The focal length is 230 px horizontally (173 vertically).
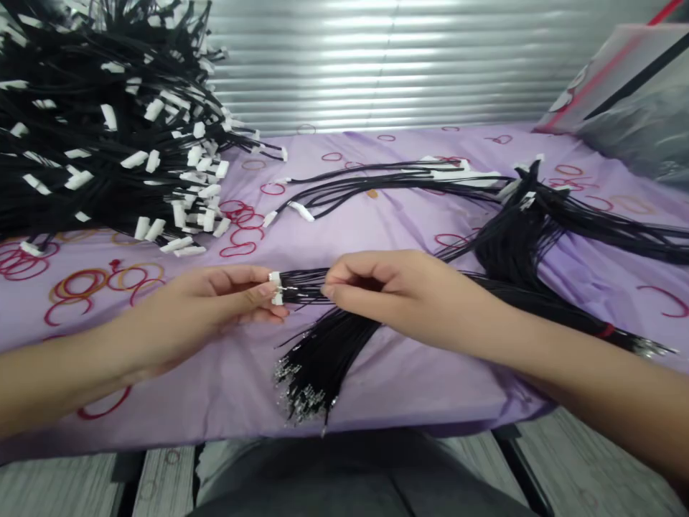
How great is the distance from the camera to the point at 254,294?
14.9 centimetres

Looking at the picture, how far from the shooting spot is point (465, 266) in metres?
0.271

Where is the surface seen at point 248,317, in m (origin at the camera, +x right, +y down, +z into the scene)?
(-0.078, 0.065, 0.173)

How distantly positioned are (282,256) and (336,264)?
0.337 ft

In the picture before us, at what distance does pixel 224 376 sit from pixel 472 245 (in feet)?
0.944

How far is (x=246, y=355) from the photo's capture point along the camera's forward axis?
0.165 meters

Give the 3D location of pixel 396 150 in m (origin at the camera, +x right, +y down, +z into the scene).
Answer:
(0.092, -0.265, 0.442)

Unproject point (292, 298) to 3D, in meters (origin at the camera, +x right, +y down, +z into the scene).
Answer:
(-0.040, 0.041, 0.169)

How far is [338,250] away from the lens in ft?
0.845

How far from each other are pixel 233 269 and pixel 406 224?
22.2cm

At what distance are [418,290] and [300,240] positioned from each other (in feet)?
0.550

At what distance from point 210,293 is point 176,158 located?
0.772ft

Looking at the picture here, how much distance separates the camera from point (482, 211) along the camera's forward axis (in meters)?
0.335

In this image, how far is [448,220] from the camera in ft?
1.027

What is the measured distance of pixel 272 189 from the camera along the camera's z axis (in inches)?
12.77

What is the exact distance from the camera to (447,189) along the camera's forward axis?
36.5 centimetres

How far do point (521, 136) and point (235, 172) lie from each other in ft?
1.850

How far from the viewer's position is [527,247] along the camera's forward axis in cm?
28.6
